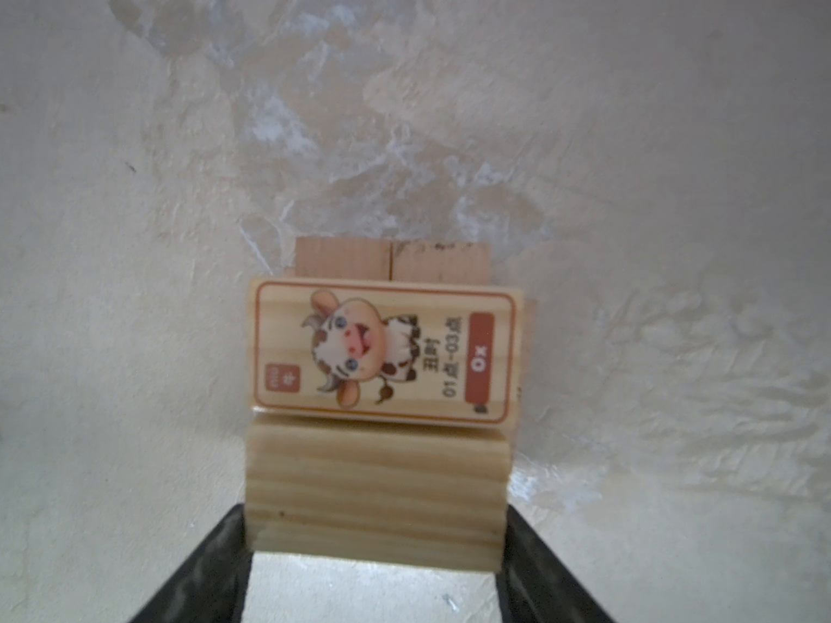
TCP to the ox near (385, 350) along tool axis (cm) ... 0.7
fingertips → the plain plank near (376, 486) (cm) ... 2.1
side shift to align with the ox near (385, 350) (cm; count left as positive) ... -0.4
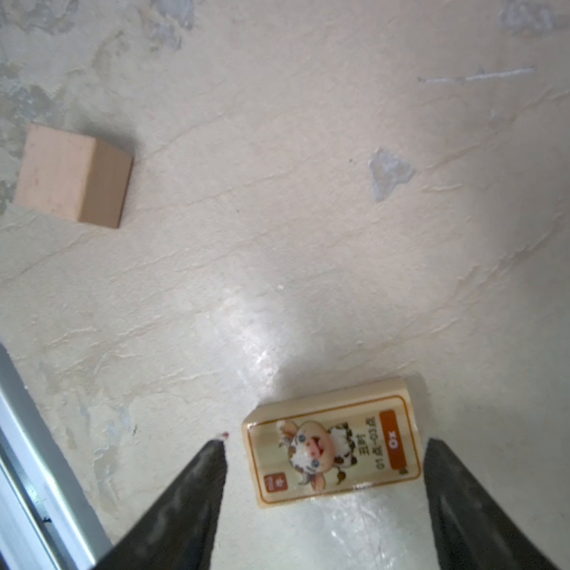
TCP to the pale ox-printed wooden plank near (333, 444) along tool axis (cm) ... 1.2
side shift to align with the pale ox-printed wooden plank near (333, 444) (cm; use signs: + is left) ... -0.4
